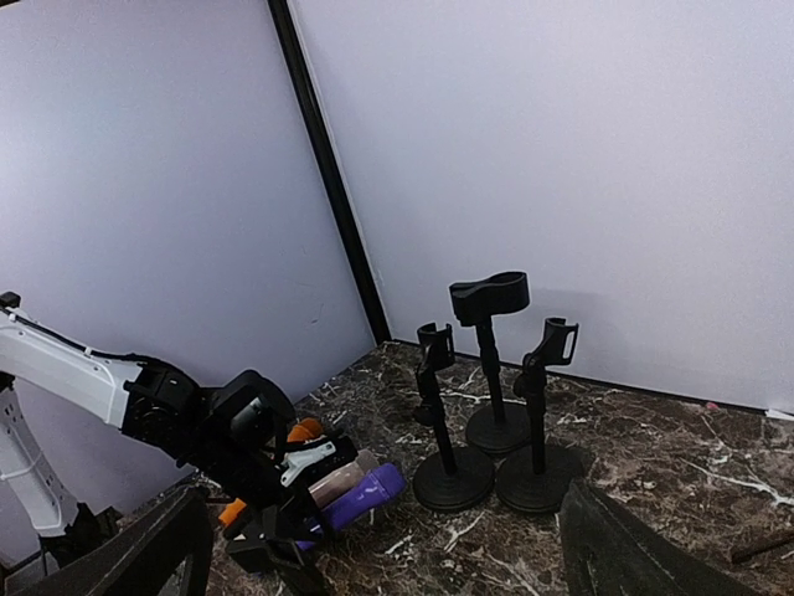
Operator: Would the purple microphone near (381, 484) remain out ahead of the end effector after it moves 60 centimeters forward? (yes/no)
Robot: No.
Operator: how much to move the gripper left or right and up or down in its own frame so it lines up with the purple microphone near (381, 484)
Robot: Left 0.7 centimeters and down 32.3 centimeters.
